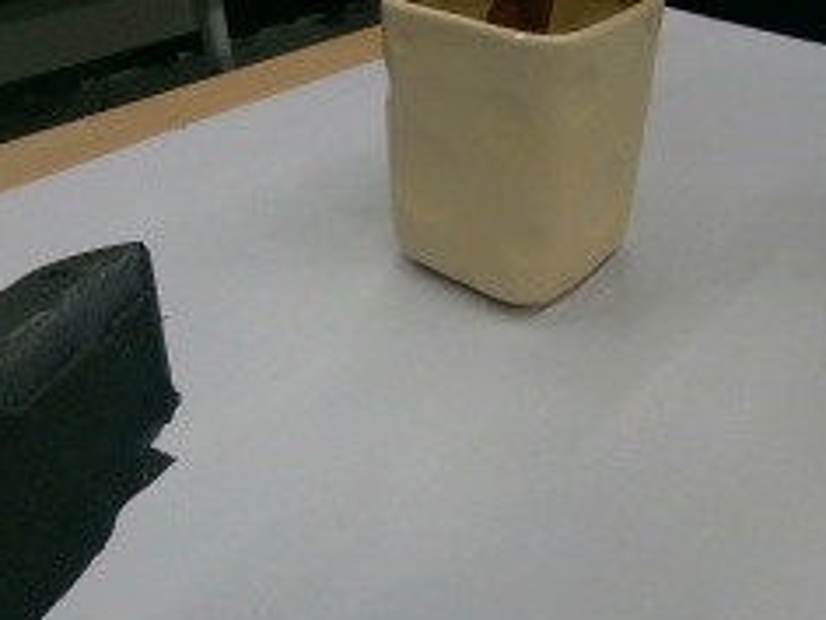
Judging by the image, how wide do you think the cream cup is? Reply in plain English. The real-world width of the cream cup is close to 9.9 centimeters.
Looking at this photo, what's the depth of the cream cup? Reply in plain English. The distance between the camera and the cream cup comes out to 24.7 centimeters.
